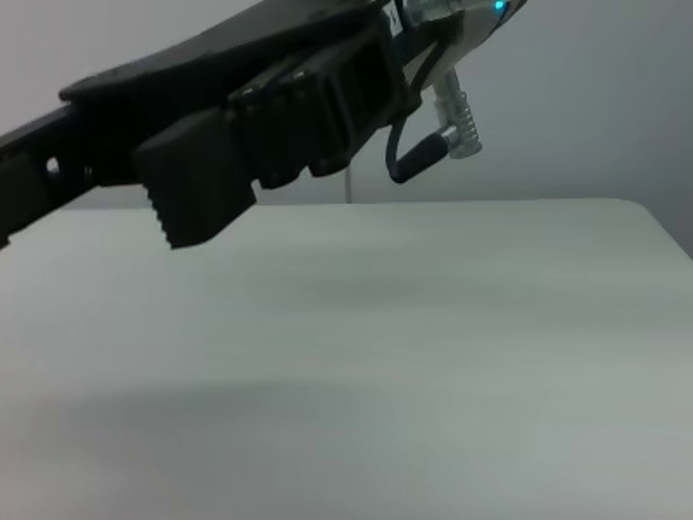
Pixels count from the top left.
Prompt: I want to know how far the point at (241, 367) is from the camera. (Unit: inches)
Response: Roughly 19.0 inches.

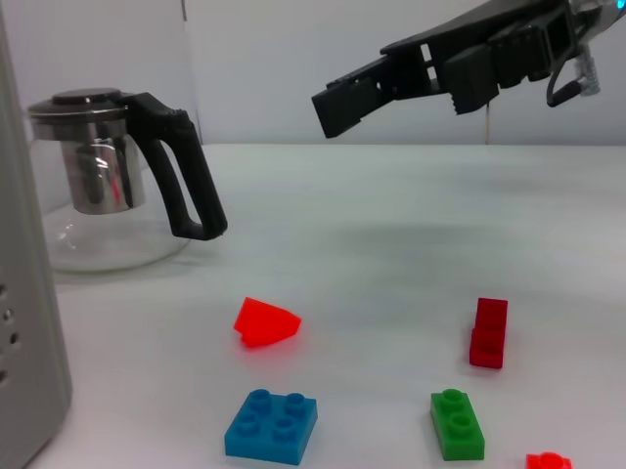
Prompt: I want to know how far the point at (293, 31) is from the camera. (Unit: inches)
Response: Roughly 30.3 inches.

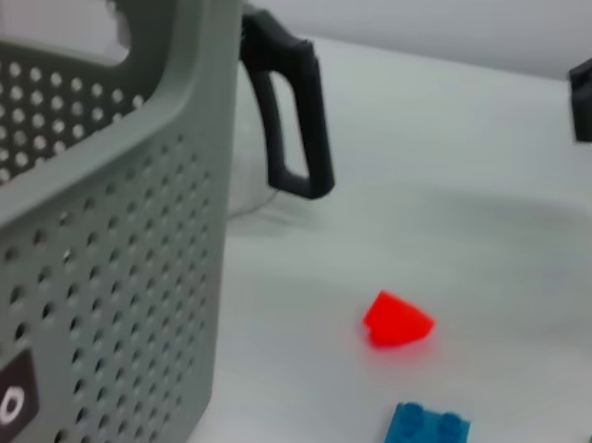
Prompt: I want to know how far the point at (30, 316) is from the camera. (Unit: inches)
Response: Roughly 8.1 inches.

